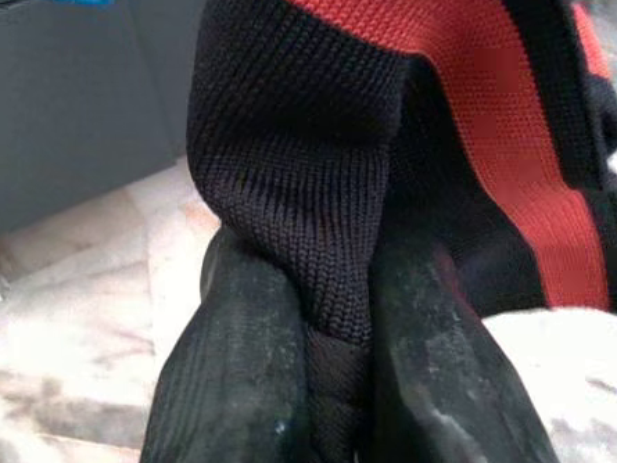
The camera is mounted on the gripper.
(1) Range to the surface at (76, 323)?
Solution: about 942 mm
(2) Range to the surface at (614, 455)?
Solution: about 783 mm
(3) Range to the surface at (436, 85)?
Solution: about 77 mm
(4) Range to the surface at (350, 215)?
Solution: about 73 mm
